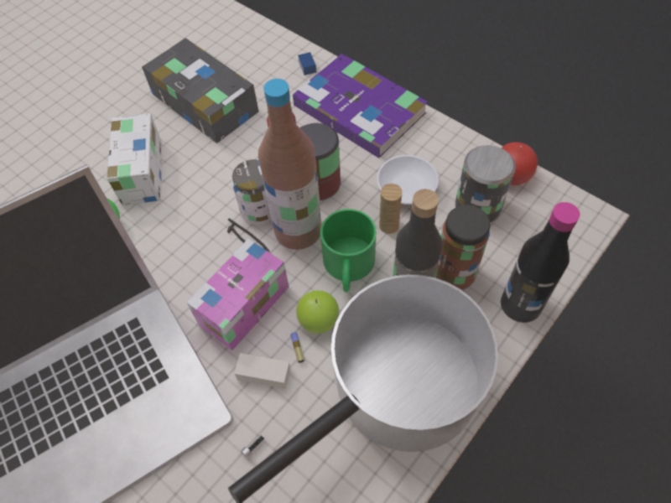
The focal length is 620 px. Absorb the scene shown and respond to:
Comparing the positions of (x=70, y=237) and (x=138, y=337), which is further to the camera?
(x=138, y=337)

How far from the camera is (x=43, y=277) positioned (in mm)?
820

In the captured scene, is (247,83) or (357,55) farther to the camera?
(357,55)

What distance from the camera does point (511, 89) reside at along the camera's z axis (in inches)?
77.28

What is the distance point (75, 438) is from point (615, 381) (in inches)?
46.92

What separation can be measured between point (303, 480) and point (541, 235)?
424 millimetres

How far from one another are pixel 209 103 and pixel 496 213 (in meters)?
0.51

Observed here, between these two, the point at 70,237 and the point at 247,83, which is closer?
the point at 70,237

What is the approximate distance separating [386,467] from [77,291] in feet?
1.58

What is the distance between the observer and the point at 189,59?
1096mm

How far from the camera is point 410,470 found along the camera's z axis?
0.78 m

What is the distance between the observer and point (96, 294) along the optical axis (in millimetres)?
871

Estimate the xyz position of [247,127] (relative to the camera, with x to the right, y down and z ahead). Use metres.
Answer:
(-0.157, -0.220, 1.096)

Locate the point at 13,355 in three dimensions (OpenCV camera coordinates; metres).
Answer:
(-0.444, 0.144, 0.850)

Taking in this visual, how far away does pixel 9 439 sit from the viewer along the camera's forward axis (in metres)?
0.81

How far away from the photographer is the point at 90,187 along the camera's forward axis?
2.612ft

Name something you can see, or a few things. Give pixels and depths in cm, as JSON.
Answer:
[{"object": "book", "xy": [360, 105], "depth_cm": 107.8}, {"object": "bolt", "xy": [253, 446], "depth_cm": 79.3}, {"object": "block", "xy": [307, 64], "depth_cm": 114.8}, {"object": "pot", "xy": [399, 371], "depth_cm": 84.6}]

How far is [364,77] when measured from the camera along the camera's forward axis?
1.11m
